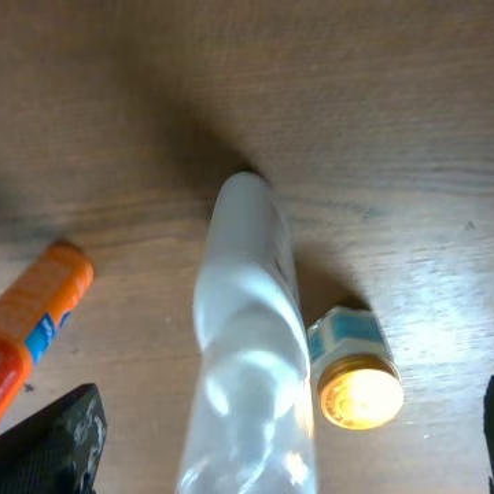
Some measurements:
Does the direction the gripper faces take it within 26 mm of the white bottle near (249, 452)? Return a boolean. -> true
